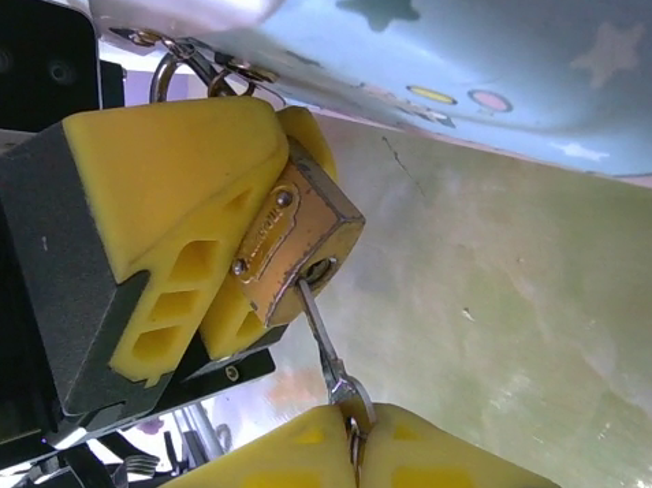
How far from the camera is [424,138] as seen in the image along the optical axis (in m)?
0.175

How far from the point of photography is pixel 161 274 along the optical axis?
0.098 metres

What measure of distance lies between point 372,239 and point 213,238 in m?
0.113

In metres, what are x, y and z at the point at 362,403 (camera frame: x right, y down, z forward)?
(0.006, 0.026, 0.088)

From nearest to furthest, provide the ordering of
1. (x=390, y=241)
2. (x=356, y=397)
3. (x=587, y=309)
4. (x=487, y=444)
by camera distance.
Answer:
(x=356, y=397) < (x=587, y=309) < (x=487, y=444) < (x=390, y=241)

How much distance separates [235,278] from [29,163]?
0.049 metres

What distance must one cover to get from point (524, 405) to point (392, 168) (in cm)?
9.6

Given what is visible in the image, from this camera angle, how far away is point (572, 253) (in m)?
0.118

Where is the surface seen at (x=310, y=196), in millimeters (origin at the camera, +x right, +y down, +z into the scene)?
(-3, -9, 99)

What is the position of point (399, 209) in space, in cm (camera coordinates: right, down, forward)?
(2.6, -1.2, 18.9)

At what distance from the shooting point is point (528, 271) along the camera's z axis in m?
0.130

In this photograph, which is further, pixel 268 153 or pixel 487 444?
pixel 487 444

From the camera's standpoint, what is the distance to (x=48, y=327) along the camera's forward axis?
109 mm

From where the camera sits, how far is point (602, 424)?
11.0cm

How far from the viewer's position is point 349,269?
22.6cm

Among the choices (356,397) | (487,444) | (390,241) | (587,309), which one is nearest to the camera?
(356,397)

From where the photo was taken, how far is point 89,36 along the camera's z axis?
0.168 m

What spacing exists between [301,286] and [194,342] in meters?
0.047

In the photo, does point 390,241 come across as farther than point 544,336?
Yes

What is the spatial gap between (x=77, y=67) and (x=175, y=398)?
0.105 meters

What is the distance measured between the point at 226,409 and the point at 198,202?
372 millimetres

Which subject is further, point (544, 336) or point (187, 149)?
point (544, 336)

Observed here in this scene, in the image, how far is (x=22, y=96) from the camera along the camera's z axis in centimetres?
15.3
